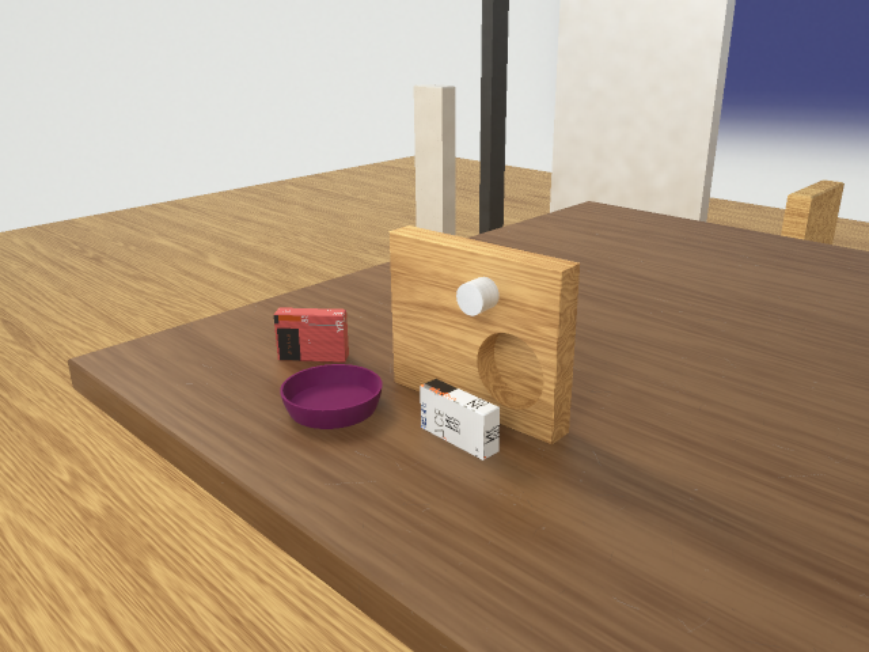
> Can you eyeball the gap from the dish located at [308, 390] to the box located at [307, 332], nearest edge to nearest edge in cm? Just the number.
3.9
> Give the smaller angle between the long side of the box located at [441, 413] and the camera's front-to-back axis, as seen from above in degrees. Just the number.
44
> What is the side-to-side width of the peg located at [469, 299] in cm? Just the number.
2.2
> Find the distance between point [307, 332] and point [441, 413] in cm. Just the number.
16.7
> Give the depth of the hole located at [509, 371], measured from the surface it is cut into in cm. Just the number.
2.0
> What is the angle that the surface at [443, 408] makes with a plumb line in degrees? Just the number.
0
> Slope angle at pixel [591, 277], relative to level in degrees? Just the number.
0
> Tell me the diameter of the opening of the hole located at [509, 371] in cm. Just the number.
5.5
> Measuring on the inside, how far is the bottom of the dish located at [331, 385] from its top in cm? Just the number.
1.4
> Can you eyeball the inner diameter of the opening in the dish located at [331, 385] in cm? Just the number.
7.0
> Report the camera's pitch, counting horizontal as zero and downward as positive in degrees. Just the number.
22
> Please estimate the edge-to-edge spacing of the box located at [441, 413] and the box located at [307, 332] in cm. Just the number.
12.3
